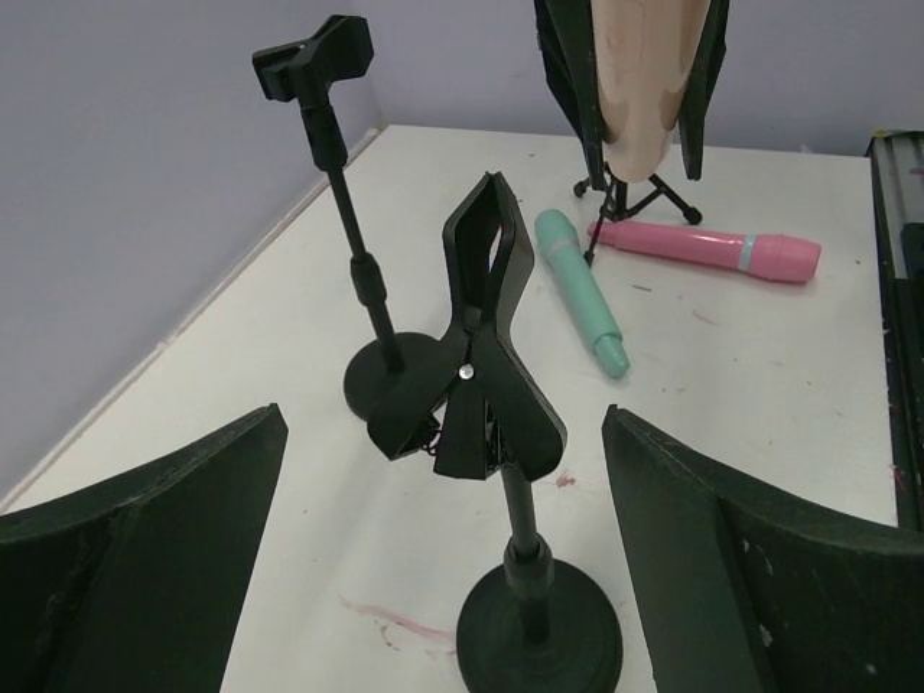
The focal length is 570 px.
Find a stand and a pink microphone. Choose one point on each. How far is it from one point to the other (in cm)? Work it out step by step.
Stand: at (299, 71), depth: about 32.6 cm
Pink microphone: at (768, 256), depth: about 55.9 cm
Offset in the image plane: about 40.4 cm
Depth offset = 55.9 - 32.6 = 23.3 cm
Total distance = sqrt(offset in the image plane^2 + depth offset^2) = sqrt(40.4^2 + 23.3^2) = 46.6 cm
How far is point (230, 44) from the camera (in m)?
0.671
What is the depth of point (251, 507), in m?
0.129
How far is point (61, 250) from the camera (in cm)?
53.7
